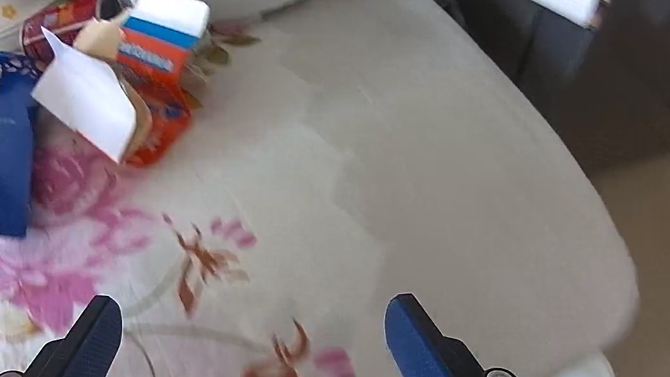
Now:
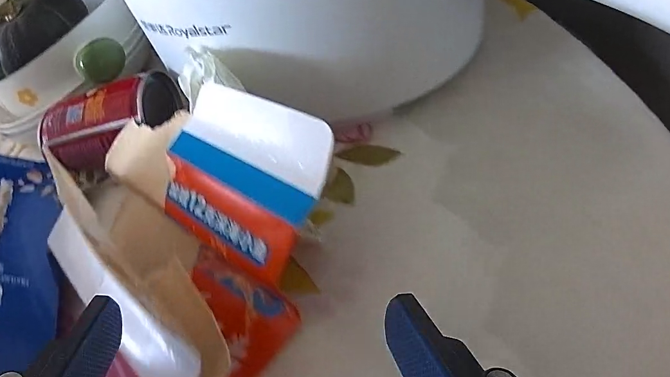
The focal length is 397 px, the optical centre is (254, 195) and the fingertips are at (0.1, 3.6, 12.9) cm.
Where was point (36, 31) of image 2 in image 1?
out of view
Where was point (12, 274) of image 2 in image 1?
[4, 117]
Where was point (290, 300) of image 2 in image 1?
[186, 111]
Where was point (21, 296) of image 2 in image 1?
[10, 130]
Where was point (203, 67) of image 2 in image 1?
out of view
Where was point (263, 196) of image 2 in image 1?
[173, 40]
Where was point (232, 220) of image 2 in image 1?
[155, 54]
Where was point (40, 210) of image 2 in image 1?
[21, 82]
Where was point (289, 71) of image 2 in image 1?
out of view
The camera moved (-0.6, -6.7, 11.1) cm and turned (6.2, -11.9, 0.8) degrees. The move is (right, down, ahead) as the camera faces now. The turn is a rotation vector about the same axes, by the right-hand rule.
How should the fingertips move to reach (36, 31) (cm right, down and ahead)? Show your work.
In image 1: out of view, so can't triangulate
Depth ≈ 24.8 cm
Right of the camera ≈ -16.5 cm
Down from the camera ≈ -12.4 cm
From the fingertips = (right, down, depth) - fingertips = (-16.5, -12.4, 24.8) - (0.1, 3.6, 12.9) = (-16.6, -16.0, 11.9) cm
Between the fingers? no
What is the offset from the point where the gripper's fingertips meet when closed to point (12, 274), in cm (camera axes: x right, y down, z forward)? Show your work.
In image 1: (4, 117)
Lens distortion: too large to triangulate
Depth ≈ 17.0 cm
Right of the camera ≈ -12.2 cm
Down from the camera ≈ 4.0 cm
From the fingertips = (right, down, depth) - fingertips = (-12.2, 4.0, 17.0) - (0.1, 3.6, 12.9) = (-12.3, 0.4, 4.1) cm
Between the fingers? no
